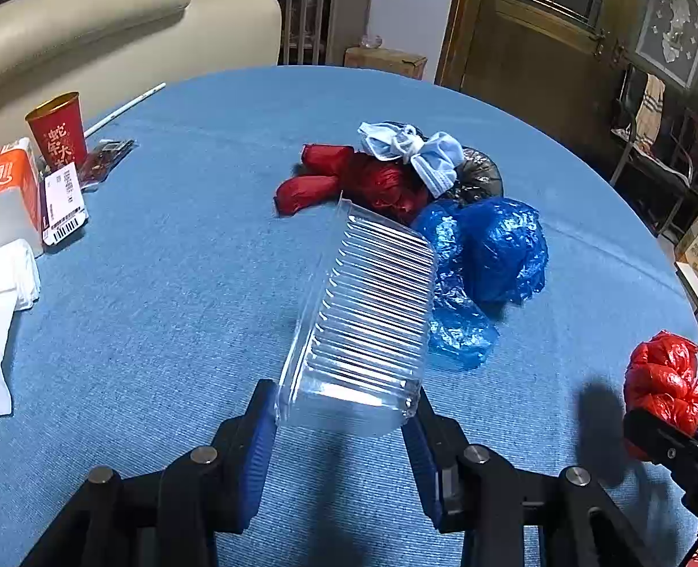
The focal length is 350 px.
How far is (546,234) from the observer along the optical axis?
29.7cm

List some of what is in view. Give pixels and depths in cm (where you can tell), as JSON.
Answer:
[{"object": "blue round table", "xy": [199, 273], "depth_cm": 21.3}, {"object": "blue plastic bag", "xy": [485, 261], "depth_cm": 18.3}, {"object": "red paper cup", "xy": [59, 133], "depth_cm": 24.9}, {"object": "dark red bag", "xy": [353, 181], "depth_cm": 26.4}, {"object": "clear ribbed plastic container", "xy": [365, 318]}, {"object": "barcode slip", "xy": [63, 201], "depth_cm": 22.4}]

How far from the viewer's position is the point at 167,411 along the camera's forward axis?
15.0 centimetres

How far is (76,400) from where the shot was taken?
0.142 meters

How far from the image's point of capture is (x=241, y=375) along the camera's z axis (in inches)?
6.71

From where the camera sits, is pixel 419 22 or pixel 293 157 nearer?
pixel 293 157

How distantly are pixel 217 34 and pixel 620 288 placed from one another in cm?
81.2

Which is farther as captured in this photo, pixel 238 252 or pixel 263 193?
pixel 263 193

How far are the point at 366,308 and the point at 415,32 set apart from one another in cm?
262.6

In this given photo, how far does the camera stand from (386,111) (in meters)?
0.450

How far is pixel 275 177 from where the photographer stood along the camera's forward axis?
298 mm

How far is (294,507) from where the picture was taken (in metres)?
0.130

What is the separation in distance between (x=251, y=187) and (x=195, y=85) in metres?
0.375

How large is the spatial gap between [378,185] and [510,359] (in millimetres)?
153

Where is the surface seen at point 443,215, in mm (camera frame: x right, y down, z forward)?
(56, -40, 200)

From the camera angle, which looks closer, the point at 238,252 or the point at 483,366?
the point at 483,366

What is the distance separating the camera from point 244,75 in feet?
1.741

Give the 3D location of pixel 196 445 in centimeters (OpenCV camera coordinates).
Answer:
(-7.1, 7.6, 14.2)
